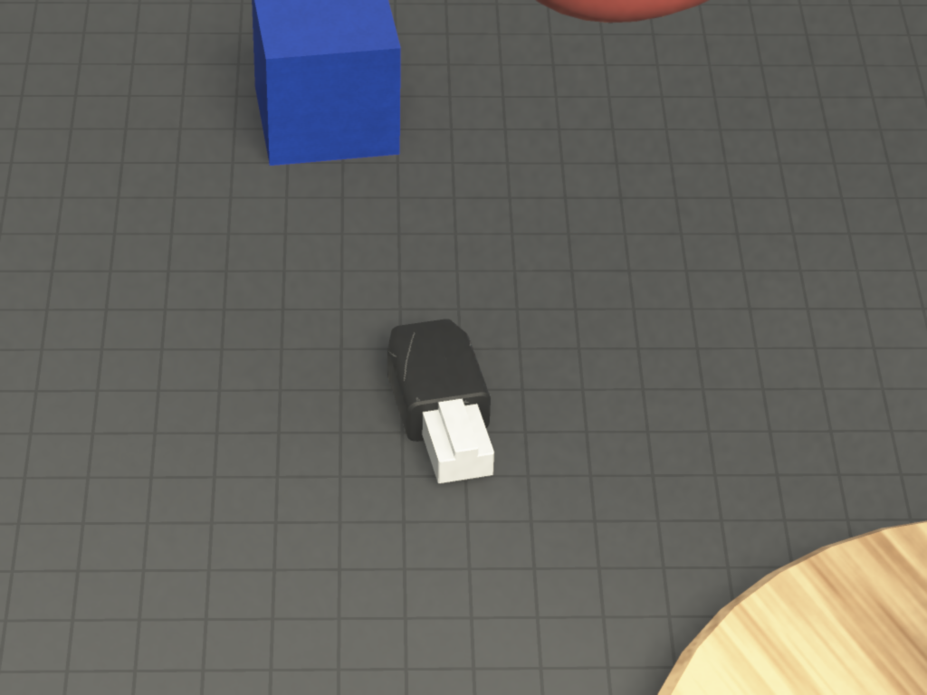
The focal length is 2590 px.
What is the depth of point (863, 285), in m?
0.585
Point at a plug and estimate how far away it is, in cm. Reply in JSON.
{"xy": [442, 396], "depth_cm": 53.9}
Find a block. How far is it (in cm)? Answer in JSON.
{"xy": [327, 79], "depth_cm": 59.8}
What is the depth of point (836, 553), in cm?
50.5
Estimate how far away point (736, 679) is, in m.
0.481
